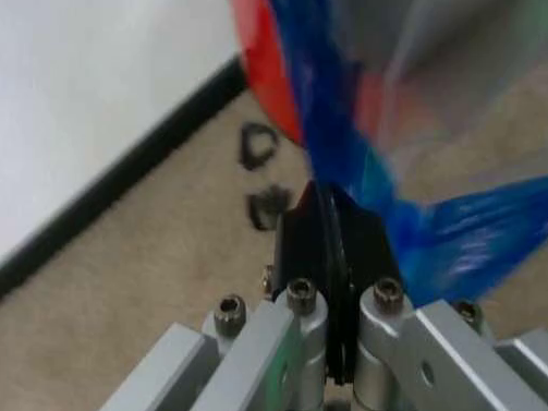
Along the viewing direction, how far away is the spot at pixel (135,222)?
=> approximately 0.545 m
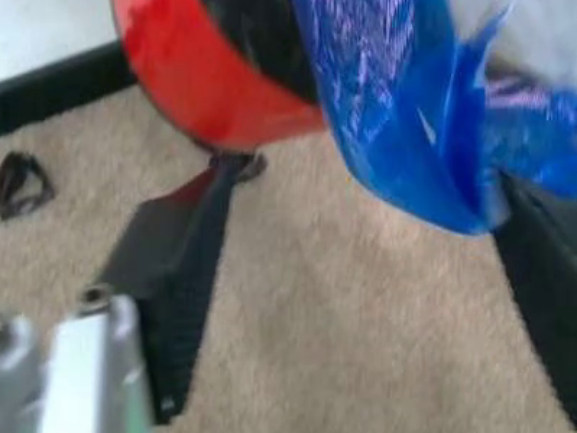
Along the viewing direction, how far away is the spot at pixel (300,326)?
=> approximately 0.465 m
